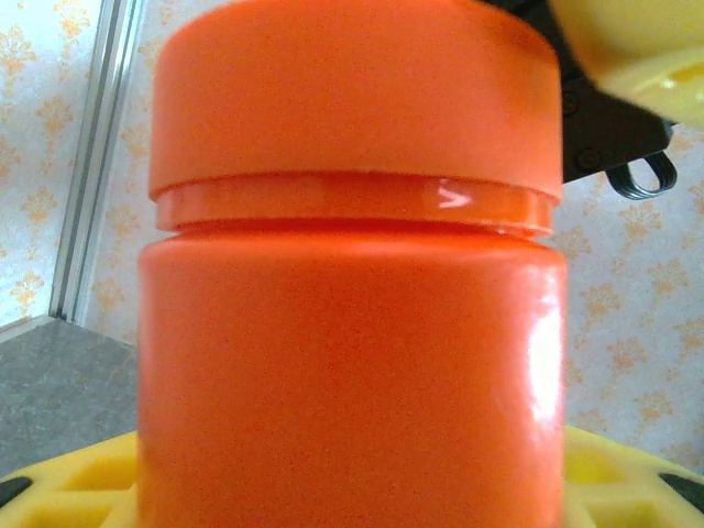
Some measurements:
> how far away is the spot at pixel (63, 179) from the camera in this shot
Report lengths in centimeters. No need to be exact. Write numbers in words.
sixty-one centimetres
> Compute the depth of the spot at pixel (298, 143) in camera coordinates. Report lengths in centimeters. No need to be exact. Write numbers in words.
five centimetres
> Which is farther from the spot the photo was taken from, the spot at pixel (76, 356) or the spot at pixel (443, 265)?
the spot at pixel (76, 356)
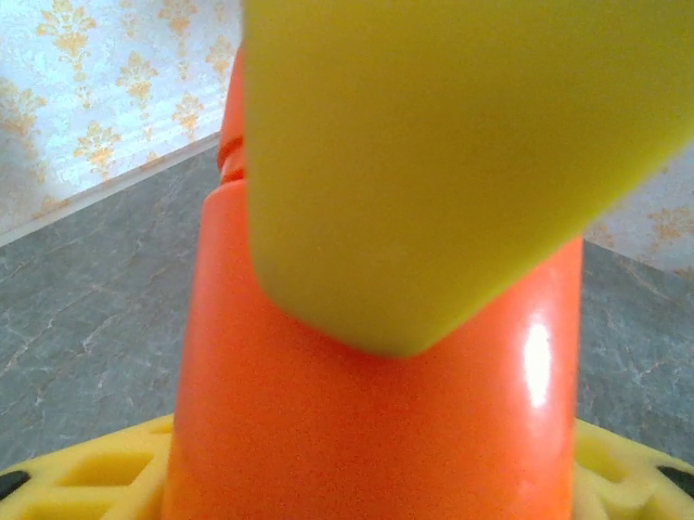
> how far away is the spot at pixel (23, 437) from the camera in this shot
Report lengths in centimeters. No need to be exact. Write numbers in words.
twenty-eight centimetres
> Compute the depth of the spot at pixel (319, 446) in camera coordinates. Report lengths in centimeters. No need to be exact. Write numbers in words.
five centimetres
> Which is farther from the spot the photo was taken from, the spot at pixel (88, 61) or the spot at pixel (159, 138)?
the spot at pixel (159, 138)
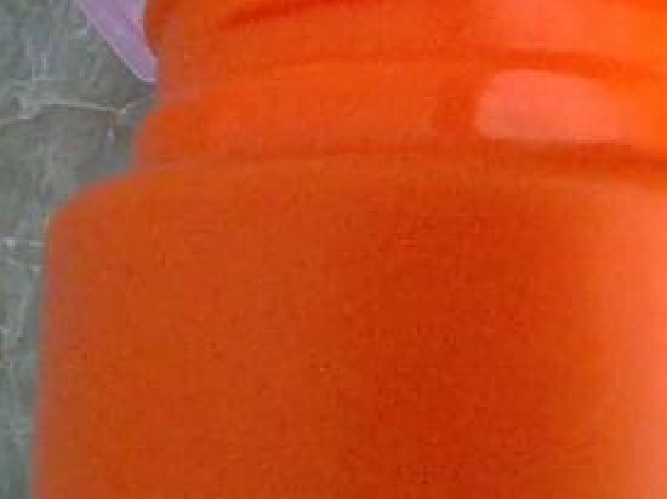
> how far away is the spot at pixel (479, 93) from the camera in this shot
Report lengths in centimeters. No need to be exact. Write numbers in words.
five centimetres
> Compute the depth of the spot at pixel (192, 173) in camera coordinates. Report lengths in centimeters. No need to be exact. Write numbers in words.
six centimetres
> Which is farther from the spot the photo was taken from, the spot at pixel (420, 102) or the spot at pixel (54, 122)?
the spot at pixel (54, 122)
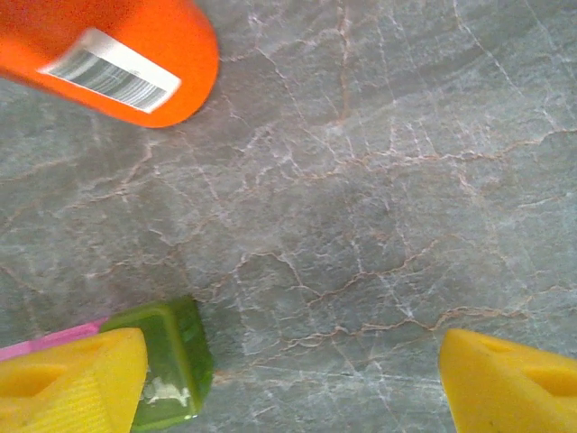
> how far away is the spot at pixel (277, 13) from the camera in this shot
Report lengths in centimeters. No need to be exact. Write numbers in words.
thirteen centimetres
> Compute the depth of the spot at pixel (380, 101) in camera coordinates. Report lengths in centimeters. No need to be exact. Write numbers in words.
thirteen centimetres
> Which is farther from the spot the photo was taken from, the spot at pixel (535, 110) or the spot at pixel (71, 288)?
the spot at pixel (71, 288)
